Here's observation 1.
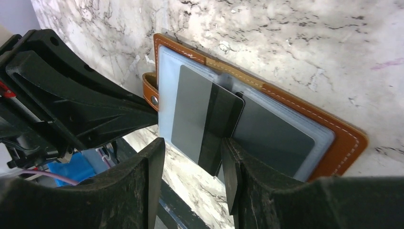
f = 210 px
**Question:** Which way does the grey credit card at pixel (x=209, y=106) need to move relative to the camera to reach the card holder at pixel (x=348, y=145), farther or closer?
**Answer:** Closer

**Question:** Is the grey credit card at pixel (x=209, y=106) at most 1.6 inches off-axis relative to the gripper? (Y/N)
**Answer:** Y

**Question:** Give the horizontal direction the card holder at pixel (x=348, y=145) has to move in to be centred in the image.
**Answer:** Left

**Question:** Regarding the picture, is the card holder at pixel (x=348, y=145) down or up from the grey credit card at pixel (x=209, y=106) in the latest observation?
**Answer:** Down

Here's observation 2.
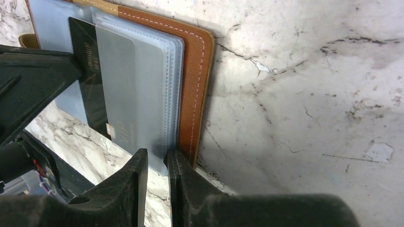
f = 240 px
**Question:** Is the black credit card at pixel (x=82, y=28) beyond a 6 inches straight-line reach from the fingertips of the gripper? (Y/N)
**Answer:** N

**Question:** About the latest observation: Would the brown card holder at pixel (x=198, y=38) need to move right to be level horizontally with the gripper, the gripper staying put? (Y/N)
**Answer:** N

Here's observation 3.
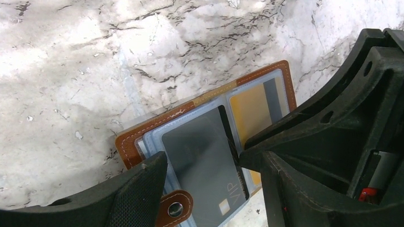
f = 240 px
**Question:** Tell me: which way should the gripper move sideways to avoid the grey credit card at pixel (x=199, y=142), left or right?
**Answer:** Right

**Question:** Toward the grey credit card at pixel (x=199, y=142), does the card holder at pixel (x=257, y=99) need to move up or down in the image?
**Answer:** Down

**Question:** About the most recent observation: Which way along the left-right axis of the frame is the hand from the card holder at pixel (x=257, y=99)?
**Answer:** Left

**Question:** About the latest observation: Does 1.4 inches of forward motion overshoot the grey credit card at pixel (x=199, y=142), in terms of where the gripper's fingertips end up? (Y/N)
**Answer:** Y

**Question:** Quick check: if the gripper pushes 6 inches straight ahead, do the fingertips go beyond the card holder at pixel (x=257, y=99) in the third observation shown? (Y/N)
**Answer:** Y

